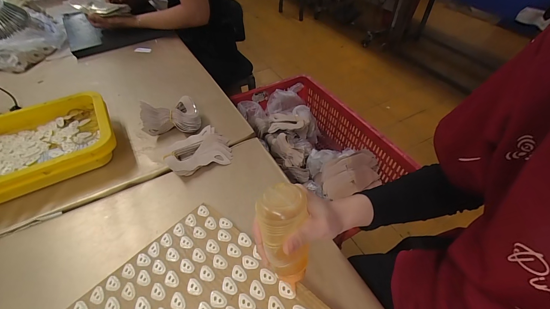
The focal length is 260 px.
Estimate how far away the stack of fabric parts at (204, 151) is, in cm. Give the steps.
Edge pixels: (163, 159), (227, 141)
True size ≈ 13.4 cm
Size in the image = sqrt((227 - 163)^2 + (159 - 141)^2) = 66 px
Distance from the camera = focal length * true size / size in the image = 260 * 13.4 / 66 = 52.8 cm
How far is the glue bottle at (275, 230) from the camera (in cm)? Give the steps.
Edge pixels: (293, 184), (292, 289)
True size ≈ 11.0 cm
Size in the image = sqrt((293 - 292)^2 + (289 - 184)^2) = 105 px
Distance from the camera = focal length * true size / size in the image = 260 * 11.0 / 105 = 27.2 cm
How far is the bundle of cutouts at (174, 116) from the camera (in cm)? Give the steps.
Edge pixels: (141, 120), (199, 113)
True size ≈ 12.5 cm
Size in the image = sqrt((199 - 141)^2 + (120 - 113)^2) = 58 px
Distance from the camera = focal length * true size / size in the image = 260 * 12.5 / 58 = 56.0 cm
